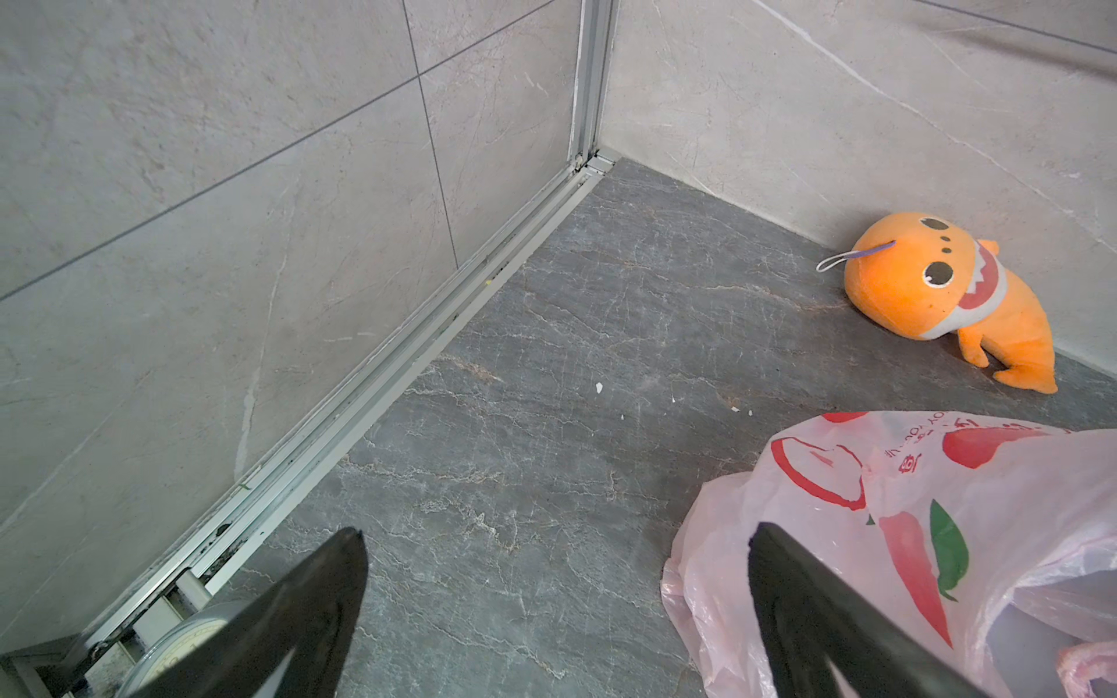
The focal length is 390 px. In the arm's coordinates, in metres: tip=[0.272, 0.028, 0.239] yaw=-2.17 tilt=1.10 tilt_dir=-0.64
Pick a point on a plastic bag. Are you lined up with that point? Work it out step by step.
Plastic bag: at (948, 507)
Spot straight below the gripper: (535, 611)
Offset right in the picture: about 0.185 m
Offset up in the picture: about 0.029 m
Picture right, in the arm's axes = (cos(yaw), sin(yaw)) = (cos(-2.17), sin(-2.17)) = (-0.564, -0.826)
Picture up, in the arm's axes = (-sin(yaw), cos(yaw)) = (0.826, -0.564)
Move = offset right * picture right + offset up * picture up = 0.185 * (-0.564, -0.826) + 0.029 * (0.826, -0.564) = (-0.080, -0.169) m
Target = tip + move = (0.272, 0.028) + (-0.080, -0.169) = (0.192, -0.141) m
Distance to move = sqrt((-0.080)^2 + (-0.169)^2) = 0.187 m
Lined up (within 0.02 m)? 0.187 >= 0.02, so no
